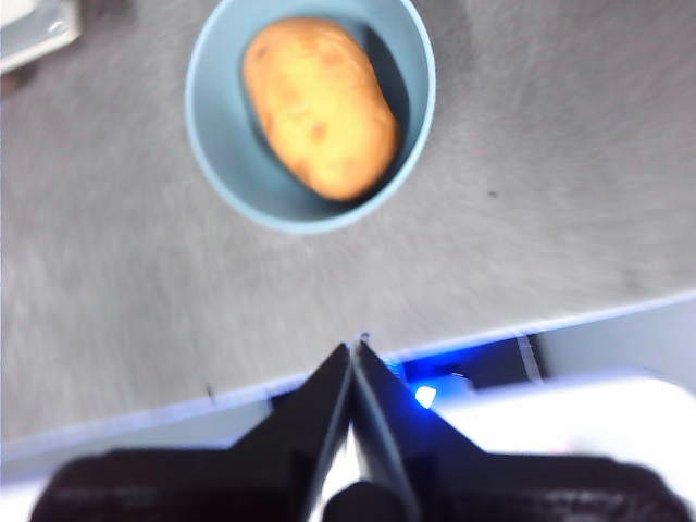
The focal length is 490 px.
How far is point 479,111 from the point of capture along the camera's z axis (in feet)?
0.838

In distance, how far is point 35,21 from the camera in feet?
0.904

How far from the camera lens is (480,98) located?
25.5cm

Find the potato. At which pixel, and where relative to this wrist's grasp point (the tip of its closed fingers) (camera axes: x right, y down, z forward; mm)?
(320,106), offset (-16, -94, 84)

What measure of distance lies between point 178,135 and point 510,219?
204 millimetres

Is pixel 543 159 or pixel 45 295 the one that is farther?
pixel 45 295

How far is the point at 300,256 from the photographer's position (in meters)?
0.288

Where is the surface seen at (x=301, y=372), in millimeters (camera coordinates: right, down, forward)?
(-33, 67, 292)

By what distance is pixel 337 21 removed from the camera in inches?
9.93

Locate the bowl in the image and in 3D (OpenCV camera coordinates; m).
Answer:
[219, 141], at (-0.070, -0.059, 0.248)

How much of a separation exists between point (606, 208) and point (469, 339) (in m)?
0.095

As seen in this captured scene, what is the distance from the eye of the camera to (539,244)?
0.822 feet

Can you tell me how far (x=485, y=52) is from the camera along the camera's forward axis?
253 millimetres

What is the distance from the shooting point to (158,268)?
31.4 cm

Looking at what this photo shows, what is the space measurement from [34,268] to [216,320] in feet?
0.475

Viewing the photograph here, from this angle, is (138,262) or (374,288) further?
(138,262)

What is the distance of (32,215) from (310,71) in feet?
0.794

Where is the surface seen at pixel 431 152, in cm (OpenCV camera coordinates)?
(4.0, -5.7, 26.4)

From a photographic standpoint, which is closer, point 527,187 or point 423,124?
point 423,124
